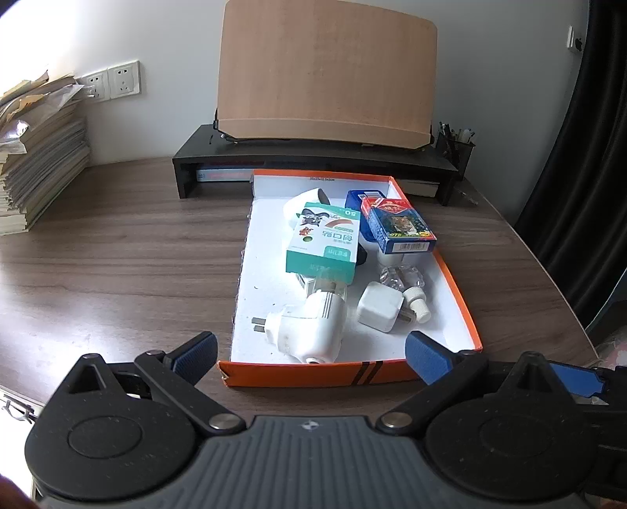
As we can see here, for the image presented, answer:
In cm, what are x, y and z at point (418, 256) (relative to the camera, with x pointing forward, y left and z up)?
(35.3, -13.5, 1.4)

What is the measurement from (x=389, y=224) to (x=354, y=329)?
0.381 feet

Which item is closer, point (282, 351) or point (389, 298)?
point (282, 351)

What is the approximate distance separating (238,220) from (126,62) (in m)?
0.494

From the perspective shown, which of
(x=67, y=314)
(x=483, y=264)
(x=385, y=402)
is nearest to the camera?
(x=385, y=402)

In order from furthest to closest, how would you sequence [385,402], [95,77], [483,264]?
[95,77] → [483,264] → [385,402]

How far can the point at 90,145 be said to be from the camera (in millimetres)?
543

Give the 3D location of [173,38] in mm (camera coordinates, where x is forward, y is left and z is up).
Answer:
(421, 292, 484)

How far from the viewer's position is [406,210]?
327mm

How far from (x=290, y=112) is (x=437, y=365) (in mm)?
469

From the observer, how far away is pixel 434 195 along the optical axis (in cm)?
52.0

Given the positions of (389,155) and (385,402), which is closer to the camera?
(385,402)

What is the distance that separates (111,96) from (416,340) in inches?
29.76

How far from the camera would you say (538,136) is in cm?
60.7

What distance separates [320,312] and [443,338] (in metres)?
0.149

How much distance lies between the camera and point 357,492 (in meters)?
0.040

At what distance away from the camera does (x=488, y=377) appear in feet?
0.274

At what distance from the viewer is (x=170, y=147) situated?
0.591m

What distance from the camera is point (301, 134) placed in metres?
0.460

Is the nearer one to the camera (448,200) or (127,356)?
(127,356)

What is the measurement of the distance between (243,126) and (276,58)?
5.36 inches

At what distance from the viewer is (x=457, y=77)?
1.694 ft

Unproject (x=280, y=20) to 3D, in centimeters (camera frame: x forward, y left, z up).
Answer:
(36.4, 5.4, 42.2)
